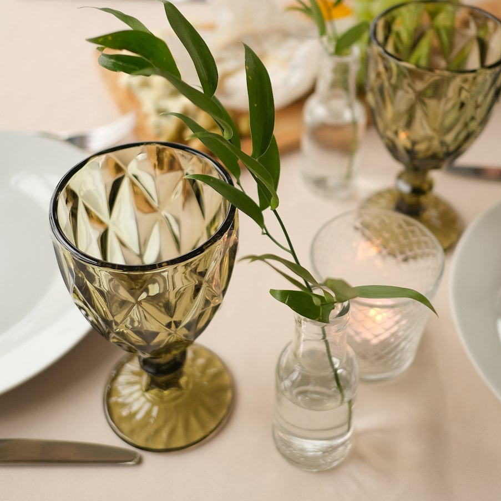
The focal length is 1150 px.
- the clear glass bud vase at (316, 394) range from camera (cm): 60
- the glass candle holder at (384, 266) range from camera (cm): 67
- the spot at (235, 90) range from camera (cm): 80
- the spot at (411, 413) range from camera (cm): 64
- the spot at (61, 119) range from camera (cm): 81
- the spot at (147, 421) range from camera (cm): 62
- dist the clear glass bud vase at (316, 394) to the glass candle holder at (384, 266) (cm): 10
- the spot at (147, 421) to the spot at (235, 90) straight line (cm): 26
